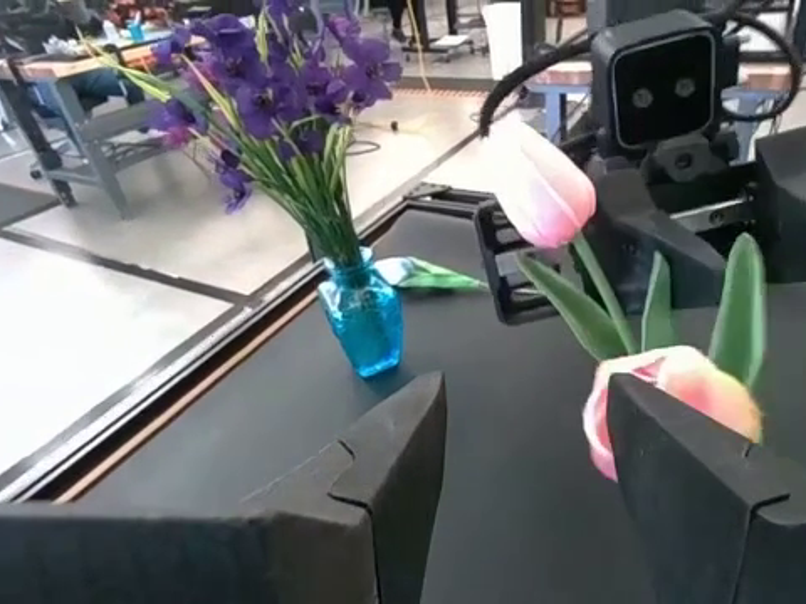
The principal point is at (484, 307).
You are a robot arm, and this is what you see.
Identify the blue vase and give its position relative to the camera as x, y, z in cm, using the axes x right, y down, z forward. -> (-11.8, -1.0, 51.2)
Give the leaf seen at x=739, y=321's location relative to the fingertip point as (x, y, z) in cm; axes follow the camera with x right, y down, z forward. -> (5.8, -1.5, 3.5)
